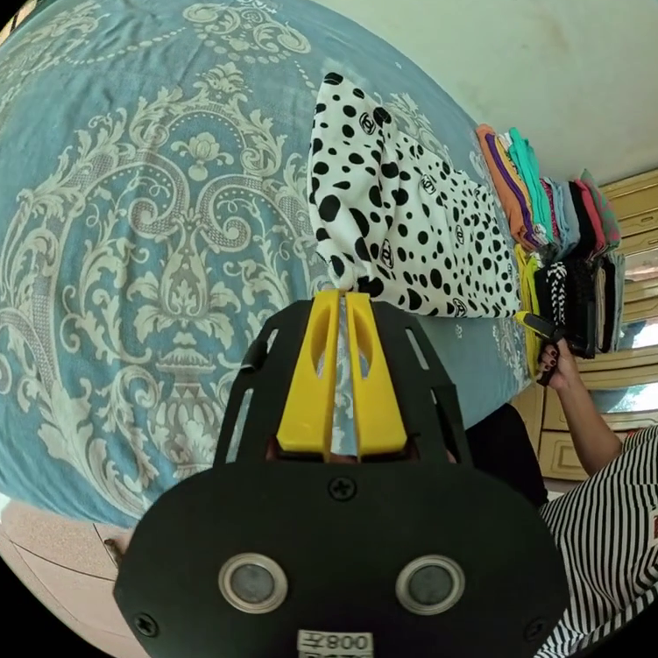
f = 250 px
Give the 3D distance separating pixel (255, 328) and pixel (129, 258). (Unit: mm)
approx 155 millimeters
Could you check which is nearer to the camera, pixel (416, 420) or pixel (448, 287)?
Pixel (416, 420) is closer to the camera.
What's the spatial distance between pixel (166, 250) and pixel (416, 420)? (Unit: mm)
It comes to 266 millimeters.
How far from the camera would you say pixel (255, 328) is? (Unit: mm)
The camera is 266 millimeters from pixel (255, 328).
